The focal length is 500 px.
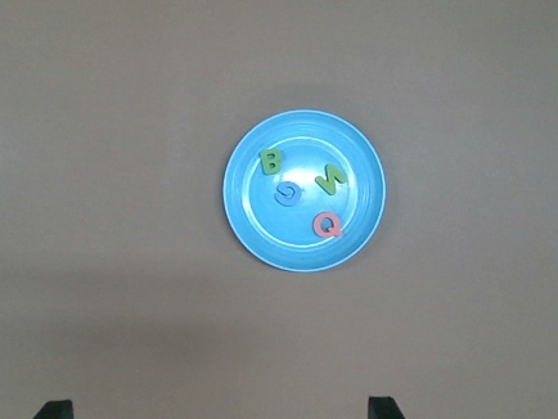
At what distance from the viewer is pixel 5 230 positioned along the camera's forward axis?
2.023ft

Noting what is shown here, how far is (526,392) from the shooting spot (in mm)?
643

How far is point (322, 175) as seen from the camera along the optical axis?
24.70 inches

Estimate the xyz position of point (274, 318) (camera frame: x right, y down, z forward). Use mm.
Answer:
(-6, 138, 630)

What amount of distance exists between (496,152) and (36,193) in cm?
58.6

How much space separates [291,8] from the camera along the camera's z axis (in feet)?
2.074

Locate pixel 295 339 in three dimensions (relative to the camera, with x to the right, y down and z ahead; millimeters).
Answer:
(20, 166, 631)

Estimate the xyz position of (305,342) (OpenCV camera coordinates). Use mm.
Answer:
(33, 170, 632)

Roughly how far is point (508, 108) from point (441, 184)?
0.417 feet

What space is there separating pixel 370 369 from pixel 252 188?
0.905 feet

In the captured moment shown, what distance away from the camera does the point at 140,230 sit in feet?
2.046

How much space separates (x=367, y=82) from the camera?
636mm

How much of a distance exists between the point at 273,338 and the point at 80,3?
49.0cm

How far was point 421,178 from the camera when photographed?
638 mm

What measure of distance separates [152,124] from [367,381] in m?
0.426

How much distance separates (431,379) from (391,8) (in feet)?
1.553

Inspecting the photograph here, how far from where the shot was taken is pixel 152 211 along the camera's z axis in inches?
24.59

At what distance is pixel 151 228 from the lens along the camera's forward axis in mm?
624
